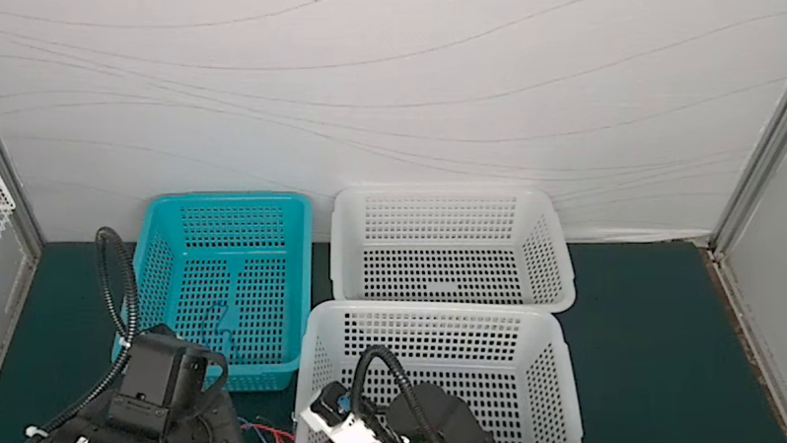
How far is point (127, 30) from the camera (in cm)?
97.9
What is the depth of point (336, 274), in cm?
107.1
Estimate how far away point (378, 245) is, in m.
1.234
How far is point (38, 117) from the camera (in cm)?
108.4
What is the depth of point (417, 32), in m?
0.944
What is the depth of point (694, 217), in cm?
123.0
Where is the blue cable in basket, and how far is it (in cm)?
(242, 321), 113.4 cm
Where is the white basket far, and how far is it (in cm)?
(493, 247), 123.3 cm
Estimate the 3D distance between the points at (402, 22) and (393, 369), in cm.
57.5
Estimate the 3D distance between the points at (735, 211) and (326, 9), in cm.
76.1
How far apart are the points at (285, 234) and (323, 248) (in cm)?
13.1
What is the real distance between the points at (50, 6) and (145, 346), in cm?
59.3
